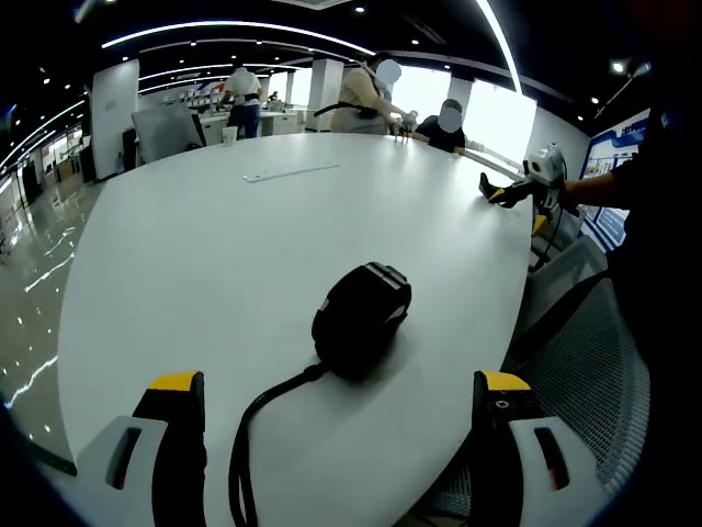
What depth would a depth sensor at the camera report for pixel 294,324 (mm)?
Roughly 232 mm
In this picture, how far from the camera is pixel 490,147 (mm)?
Roughly 3754 mm
How far back is pixel 409,77 relative to pixel 308,411, as seen by the camera (mm)?
Roughly 3736 mm
Camera-to-pixel 180,193 range (mm)?
Roughly 435 mm
